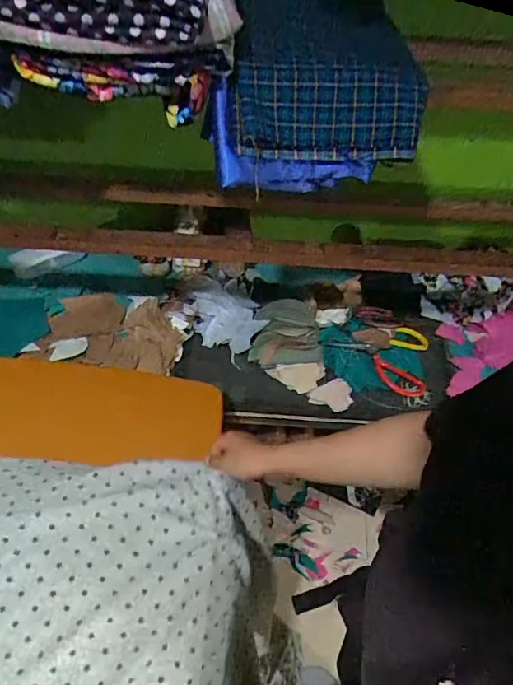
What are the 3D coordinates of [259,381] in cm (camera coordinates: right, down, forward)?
(0.6, 7.4, 87.0)

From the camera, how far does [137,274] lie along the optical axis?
1051mm

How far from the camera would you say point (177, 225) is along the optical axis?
1.035 m

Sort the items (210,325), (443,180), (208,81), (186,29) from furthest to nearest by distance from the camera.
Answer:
(443,180), (210,325), (208,81), (186,29)

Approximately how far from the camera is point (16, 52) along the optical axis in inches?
18.65

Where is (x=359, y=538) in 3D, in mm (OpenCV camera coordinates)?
(293, 557, 1296)

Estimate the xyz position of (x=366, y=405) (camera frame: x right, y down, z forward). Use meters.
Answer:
(0.198, 0.115, 0.839)

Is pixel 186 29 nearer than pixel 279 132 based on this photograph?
Yes

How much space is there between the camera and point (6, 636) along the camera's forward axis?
457 mm

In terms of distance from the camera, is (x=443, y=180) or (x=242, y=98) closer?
(x=242, y=98)

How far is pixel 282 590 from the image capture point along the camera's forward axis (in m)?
1.205

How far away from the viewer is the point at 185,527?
22.06 inches

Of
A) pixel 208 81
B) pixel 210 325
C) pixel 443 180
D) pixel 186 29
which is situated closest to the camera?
pixel 186 29

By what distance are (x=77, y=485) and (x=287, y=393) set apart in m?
0.407

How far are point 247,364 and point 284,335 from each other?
0.089 m

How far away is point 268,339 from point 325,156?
38.4 centimetres

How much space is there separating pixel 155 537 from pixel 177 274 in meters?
0.647

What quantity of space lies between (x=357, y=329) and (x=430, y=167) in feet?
1.088

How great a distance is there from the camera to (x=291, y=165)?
578 mm

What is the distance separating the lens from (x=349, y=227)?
1.111 m

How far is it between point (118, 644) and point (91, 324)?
0.616 meters

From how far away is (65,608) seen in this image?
47.7 centimetres

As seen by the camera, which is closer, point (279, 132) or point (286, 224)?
point (279, 132)
